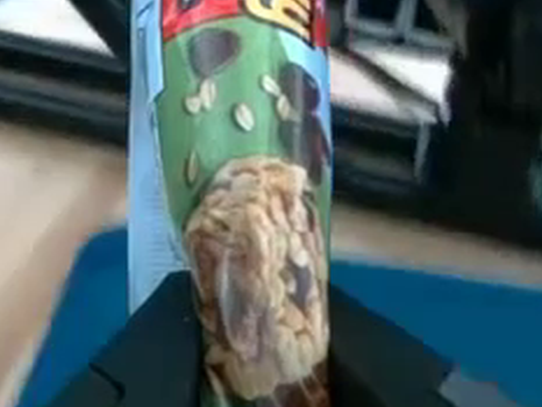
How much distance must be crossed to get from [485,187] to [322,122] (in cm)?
31.4

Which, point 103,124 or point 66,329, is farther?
point 103,124

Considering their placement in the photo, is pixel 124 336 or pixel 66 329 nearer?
pixel 124 336

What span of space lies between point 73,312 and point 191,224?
0.191 m

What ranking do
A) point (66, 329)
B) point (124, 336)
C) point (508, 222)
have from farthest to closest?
point (508, 222)
point (66, 329)
point (124, 336)

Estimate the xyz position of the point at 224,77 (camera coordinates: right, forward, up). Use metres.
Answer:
(-0.006, 0.097, 0.016)

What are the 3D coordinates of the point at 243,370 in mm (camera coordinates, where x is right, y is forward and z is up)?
(-3, 82, -18)

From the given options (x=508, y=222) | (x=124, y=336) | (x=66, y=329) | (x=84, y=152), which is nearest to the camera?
(x=124, y=336)

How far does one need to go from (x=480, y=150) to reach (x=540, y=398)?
0.123m

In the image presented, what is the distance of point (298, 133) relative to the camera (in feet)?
0.312

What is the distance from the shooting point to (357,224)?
417 millimetres

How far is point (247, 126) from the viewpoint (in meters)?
0.093

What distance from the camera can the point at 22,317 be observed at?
13.31 inches

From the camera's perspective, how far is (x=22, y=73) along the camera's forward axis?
1.608ft

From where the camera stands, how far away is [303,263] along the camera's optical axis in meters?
0.088

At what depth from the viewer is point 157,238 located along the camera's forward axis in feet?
0.345

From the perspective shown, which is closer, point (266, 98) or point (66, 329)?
point (266, 98)

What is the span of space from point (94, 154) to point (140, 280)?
35.4 cm

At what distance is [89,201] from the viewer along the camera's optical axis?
413 mm

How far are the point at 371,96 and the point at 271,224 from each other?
0.418m

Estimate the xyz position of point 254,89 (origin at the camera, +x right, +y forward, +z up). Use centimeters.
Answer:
(-0.2, 9.6, 1.5)

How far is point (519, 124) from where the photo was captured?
374 millimetres

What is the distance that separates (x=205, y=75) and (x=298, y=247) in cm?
2.6
